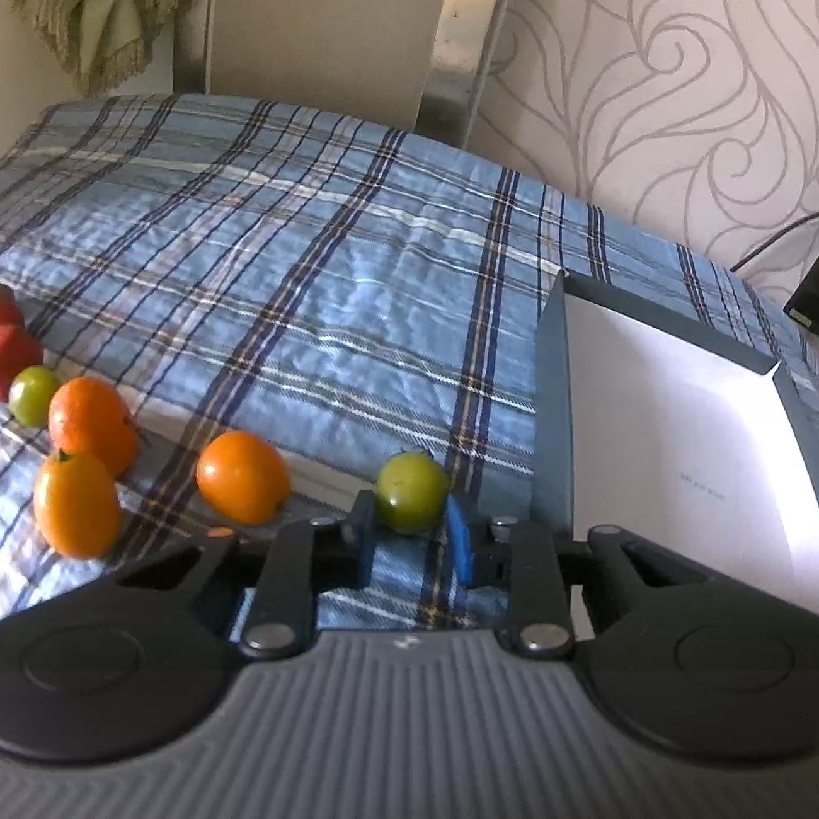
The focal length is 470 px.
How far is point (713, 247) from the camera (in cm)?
49.5
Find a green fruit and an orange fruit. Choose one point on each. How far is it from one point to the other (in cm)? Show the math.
Green fruit: at (413, 484), depth ≈ 13.9 cm
Orange fruit: at (242, 476), depth ≈ 14.3 cm
Offset across the image ≈ 5.5 cm
Depth offset = 14.3 - 13.9 = 0.4 cm
Straight-line distance = √(offset across the image² + depth offset²) = √(5.5² + 0.4²) = 5.5 cm
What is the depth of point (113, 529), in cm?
12.6
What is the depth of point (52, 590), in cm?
11.2
